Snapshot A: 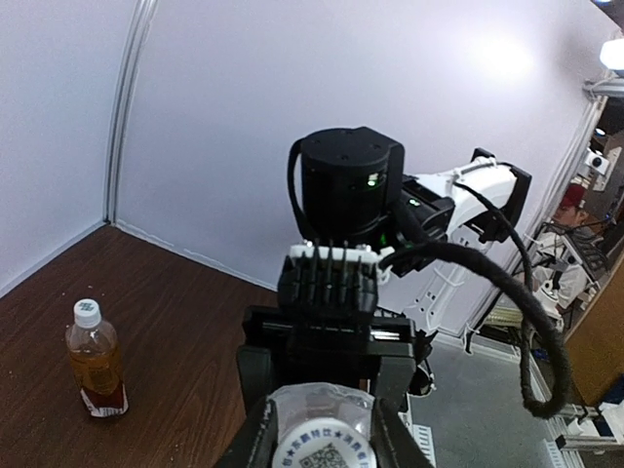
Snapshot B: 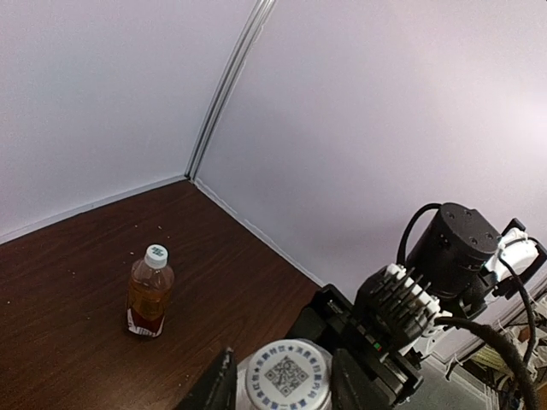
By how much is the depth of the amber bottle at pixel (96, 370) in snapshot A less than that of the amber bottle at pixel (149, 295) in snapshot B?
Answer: 6.9 cm.
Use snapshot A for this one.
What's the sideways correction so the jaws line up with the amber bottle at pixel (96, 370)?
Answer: Left by 25.9 cm.
